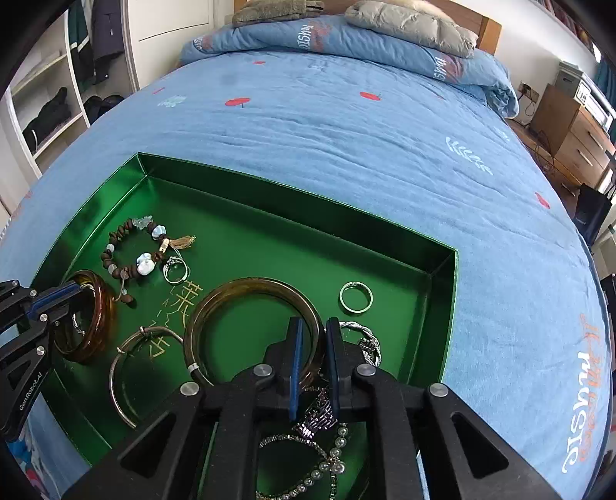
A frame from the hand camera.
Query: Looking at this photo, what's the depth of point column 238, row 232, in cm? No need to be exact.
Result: 16 centimetres.
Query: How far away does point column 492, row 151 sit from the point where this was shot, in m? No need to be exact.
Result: 0.33 metres.
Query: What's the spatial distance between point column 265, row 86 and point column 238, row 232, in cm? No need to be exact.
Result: 39 centimetres.
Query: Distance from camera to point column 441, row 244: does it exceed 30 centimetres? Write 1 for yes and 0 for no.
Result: 0
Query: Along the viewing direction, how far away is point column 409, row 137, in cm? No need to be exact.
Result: 29 centimetres.
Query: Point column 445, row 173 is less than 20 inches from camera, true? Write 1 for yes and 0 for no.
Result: 1
